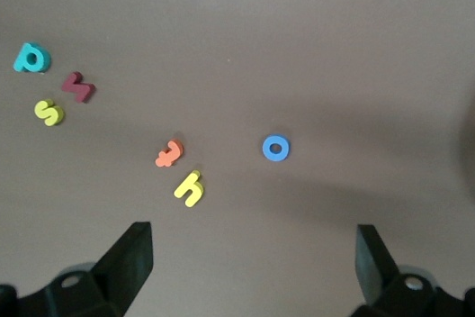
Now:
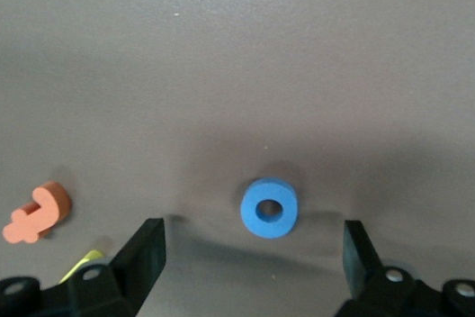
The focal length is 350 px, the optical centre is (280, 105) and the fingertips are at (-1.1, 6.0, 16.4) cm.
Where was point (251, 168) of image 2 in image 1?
[266, 130]
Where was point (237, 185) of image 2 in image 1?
[260, 138]
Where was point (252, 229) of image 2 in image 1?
[268, 157]
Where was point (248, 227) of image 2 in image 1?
[266, 157]
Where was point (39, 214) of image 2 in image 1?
[171, 153]
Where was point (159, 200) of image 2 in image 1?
[225, 145]
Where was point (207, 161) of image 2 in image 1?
[246, 127]
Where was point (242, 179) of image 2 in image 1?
[262, 135]
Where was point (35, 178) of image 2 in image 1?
[168, 136]
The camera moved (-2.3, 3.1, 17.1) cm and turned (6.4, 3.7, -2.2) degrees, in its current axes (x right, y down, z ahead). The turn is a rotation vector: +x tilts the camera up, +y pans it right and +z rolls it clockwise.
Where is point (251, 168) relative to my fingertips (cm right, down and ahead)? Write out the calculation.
Same point in image 1: (266, 130)
Lens distortion: small, but there's too little parallax to triangulate reliably
Estimated depth ≈ 15.5 cm
Right of the camera = (x - centre x) * depth / focal length = (251 - 280) * 15.5 / 350 = -1.3 cm
Down from the camera = (y - centre y) * depth / focal length = (168 - 105) * 15.5 / 350 = 2.8 cm
Offset = (right, down, depth) - fingertips = (-1.3, 2.8, 15.5) - (-1.1, 6.0, 16.4) = (-0.2, -3.2, -0.9) cm
Between the fingers? no
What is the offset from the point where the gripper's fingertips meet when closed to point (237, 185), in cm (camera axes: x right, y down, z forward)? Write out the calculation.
Same point in image 1: (260, 138)
Lens distortion: small
With the camera's turn undone = (260, 138) rotated by (-6.4, -3.7, 2.2) degrees = (235, 177)
Shift in y = 177 - 185 = -8 px, too small to triangulate
Estimated depth ≈ 15.6 cm
Right of the camera = (x - centre x) * depth / focal length = (237 - 280) * 15.6 / 350 = -1.9 cm
Down from the camera = (y - centre y) * depth / focal length = (185 - 105) * 15.6 / 350 = 3.6 cm
Offset = (right, down, depth) - fingertips = (-1.9, 3.6, 15.6) - (-1.1, 6.0, 16.4) = (-0.8, -2.4, -0.8) cm
Between the fingers? no
